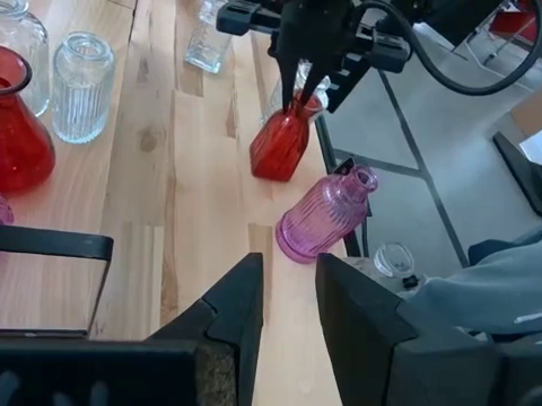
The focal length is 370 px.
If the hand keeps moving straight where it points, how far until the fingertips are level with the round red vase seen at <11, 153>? 15.4 centimeters.
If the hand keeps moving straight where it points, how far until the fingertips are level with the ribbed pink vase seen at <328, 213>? 24.1 centimeters.
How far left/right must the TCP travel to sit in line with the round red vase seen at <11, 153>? 18.6 centimeters left.
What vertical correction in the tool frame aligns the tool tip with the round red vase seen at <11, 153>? 0.3 centimeters up.
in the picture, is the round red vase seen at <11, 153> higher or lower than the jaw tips Higher.
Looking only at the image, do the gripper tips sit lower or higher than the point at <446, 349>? Higher.
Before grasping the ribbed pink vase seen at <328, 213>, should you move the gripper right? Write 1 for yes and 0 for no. 1
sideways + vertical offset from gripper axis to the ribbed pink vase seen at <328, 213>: 5.5 centimeters right, then 7.5 centimeters down.
